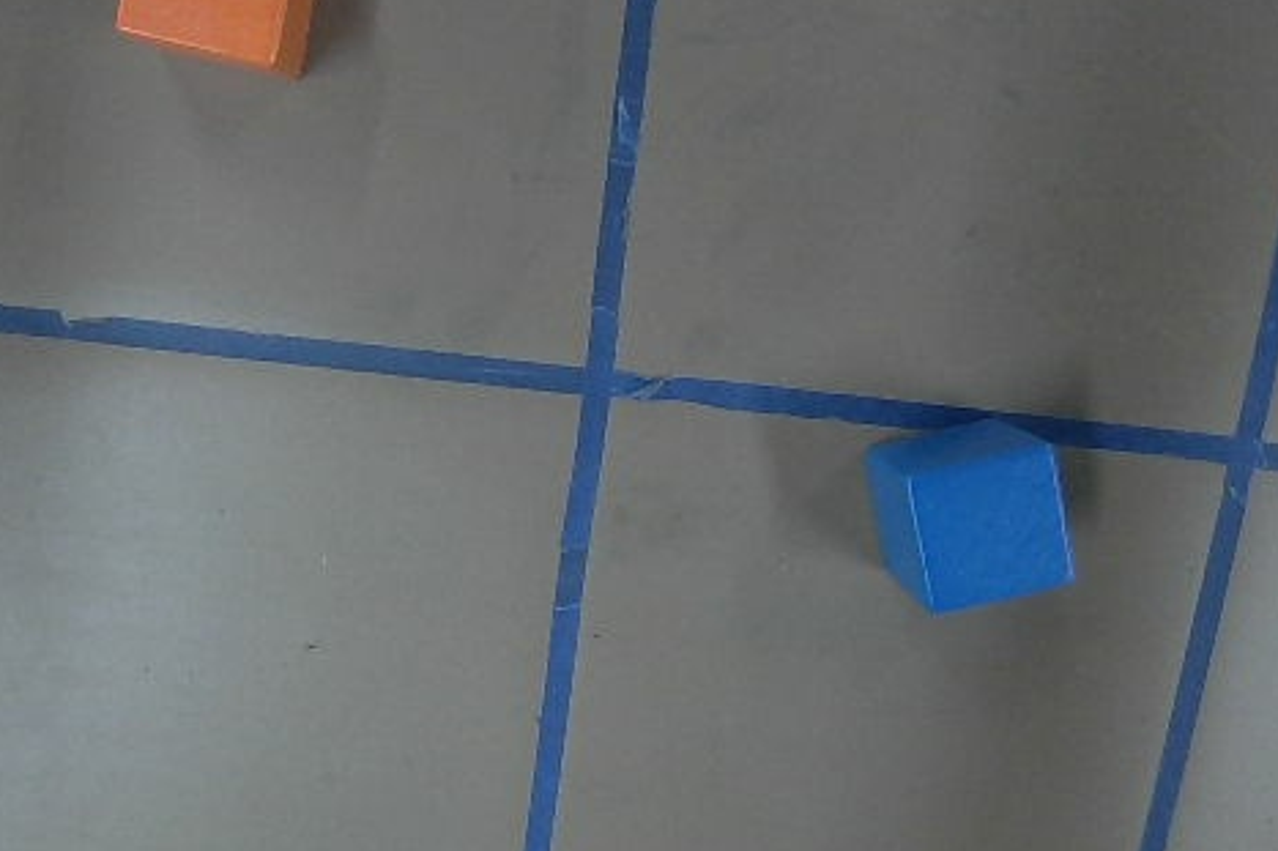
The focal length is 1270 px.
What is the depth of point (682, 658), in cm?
47.5
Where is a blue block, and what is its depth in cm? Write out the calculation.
Location: (967, 518)
Opposite edges: (876, 532), (1065, 501)
Apparent span = √((1065 - 876)² + (532 - 501)²) = 192 px
Physical span ≈ 6.6 cm
Depth = focal length · physical span / apparent span = 1270 · 6.6 / 192 = 43.7 cm
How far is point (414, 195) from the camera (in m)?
0.441
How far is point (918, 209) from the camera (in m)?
0.444
